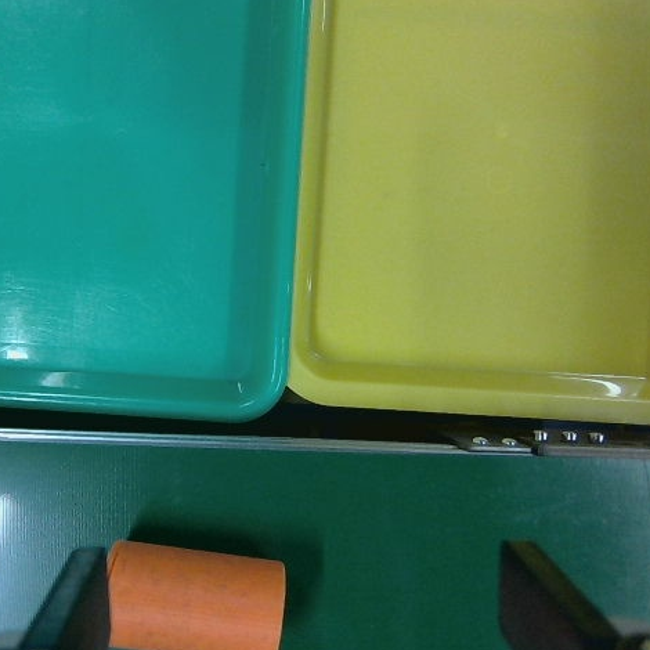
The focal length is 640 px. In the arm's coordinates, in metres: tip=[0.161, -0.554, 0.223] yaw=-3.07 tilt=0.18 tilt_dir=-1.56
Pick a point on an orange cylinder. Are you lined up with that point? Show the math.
Orange cylinder: at (191, 603)
Spot straight below the gripper: (275, 464)
Gap right in the image ≈ -0.040 m
Gap up in the image ≈ -0.055 m
Image right, in the arm's axes = (cos(yaw), sin(yaw)) = (cos(-3.07), sin(-3.07)) = (-0.997, -0.072)
Image up, in the arm's axes = (-sin(yaw), cos(yaw)) = (0.072, -0.997)
Move = gap right × image right + gap up × image up = -0.040 × (-0.997, -0.072) + (-0.055) × (0.072, -0.997) = (0.036, 0.058) m
Target = tip + move = (0.161, -0.554) + (0.036, 0.058) = (0.197, -0.496) m
Distance to move = √(0.036² + 0.058²) = 0.068 m
Lined up (within 0.02 m)? 0.068 ≥ 0.02, so no
